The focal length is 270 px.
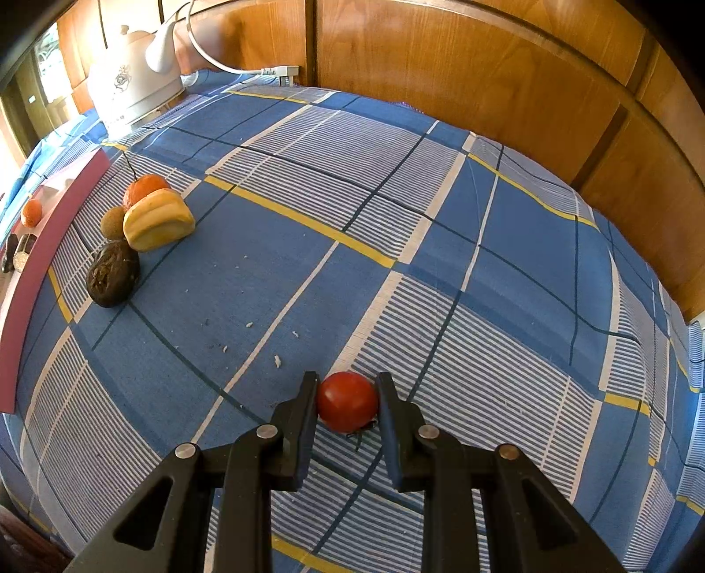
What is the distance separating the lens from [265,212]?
0.165 m

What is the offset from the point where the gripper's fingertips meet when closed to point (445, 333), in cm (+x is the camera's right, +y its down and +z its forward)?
(5.1, -2.3, 0.6)

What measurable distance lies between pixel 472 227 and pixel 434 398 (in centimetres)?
11.9

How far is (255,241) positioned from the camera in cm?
15.4

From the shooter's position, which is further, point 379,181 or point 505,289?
point 379,181

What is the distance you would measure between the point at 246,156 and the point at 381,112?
14.9 centimetres

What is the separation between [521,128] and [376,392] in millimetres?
322

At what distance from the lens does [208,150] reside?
196 mm

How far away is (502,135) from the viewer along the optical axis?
233 mm

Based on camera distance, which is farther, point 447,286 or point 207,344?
point 447,286

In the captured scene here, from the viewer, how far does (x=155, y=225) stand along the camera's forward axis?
0.415ft

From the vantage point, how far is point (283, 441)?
0.074 metres

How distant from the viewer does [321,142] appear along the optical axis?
203 mm

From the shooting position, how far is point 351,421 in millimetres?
104

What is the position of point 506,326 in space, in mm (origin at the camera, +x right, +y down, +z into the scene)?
(93, 11, 138)

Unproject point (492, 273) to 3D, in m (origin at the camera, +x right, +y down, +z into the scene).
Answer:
(0.092, -0.022, 0.153)

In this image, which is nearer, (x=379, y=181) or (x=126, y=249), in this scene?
(x=126, y=249)

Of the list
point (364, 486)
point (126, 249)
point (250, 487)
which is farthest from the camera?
point (126, 249)

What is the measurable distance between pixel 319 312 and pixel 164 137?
0.928 ft

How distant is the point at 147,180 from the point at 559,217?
1.120 feet

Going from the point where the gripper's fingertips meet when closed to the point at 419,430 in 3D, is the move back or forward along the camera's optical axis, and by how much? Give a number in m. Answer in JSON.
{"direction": "back", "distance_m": 0.050}

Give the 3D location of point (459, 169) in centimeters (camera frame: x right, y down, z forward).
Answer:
(9.7, -11.8, 19.6)

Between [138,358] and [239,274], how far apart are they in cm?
7.9

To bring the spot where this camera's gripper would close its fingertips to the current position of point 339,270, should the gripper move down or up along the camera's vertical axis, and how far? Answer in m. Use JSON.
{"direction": "up", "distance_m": 0.057}

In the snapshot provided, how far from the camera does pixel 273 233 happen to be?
158 mm

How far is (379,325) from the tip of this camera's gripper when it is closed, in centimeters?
3.2

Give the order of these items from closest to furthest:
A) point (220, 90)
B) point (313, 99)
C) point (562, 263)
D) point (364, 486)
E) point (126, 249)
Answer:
point (364, 486) → point (126, 249) → point (562, 263) → point (313, 99) → point (220, 90)
